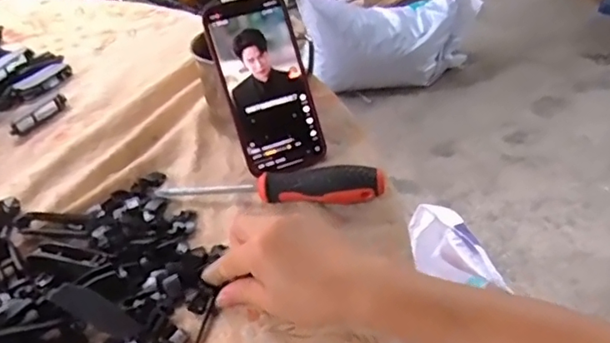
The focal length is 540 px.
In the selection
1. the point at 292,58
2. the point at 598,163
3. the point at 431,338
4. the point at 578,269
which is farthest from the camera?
the point at 598,163

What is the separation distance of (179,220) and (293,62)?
17.1cm

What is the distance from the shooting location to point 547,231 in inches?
49.35

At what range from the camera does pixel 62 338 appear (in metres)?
0.387

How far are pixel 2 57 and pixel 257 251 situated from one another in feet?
1.593

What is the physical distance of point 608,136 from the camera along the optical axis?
133.4 centimetres

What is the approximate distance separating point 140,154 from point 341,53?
1113 millimetres

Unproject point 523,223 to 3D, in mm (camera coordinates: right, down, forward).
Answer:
(525, 125, 1275)

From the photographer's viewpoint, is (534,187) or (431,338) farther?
(534,187)

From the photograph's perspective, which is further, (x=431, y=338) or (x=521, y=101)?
(x=521, y=101)

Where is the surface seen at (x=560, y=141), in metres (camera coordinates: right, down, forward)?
(0.673, -0.078, 1.392)

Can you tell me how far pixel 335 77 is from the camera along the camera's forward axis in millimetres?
1603

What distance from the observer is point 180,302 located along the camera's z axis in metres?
0.414

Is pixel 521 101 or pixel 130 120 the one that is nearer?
pixel 130 120

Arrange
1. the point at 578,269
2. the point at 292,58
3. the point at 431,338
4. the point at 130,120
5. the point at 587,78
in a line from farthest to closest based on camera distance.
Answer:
the point at 587,78, the point at 578,269, the point at 130,120, the point at 292,58, the point at 431,338

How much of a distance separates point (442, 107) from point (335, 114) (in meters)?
1.112

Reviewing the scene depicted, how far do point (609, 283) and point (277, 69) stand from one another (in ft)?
3.442

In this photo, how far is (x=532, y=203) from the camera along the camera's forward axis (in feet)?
4.258

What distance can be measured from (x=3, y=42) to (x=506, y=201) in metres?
1.093

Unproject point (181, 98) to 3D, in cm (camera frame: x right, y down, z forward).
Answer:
(-13.5, -8.0, 60.5)

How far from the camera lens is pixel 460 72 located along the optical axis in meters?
1.590

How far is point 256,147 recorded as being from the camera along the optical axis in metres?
0.495

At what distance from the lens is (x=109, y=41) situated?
28.50 inches
